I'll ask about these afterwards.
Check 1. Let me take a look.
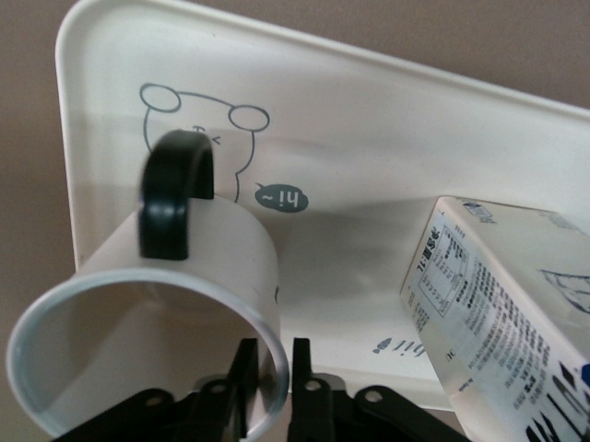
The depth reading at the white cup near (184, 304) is 212 millimeters.
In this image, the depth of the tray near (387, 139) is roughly 176 millimeters.
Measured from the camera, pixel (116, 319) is 184 millimeters away.
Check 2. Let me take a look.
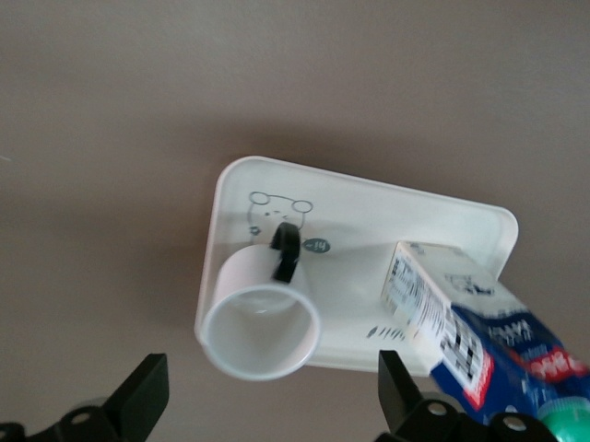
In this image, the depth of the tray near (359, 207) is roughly 346 millimeters.
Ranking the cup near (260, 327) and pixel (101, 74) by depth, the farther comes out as the cup near (260, 327).
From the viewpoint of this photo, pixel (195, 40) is 280 millimeters away.
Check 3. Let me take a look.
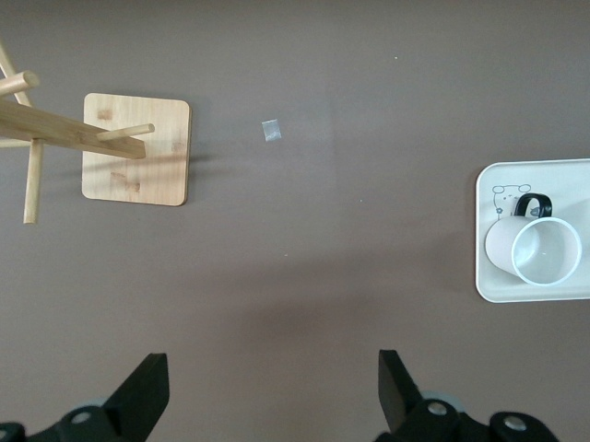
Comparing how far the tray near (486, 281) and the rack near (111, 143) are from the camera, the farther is the tray.
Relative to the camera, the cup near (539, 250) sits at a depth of 560 millimeters.
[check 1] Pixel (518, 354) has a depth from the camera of 132 millimeters.
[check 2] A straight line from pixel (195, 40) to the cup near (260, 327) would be 267 millimeters long.
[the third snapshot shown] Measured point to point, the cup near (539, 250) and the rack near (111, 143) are 645 millimeters apart.
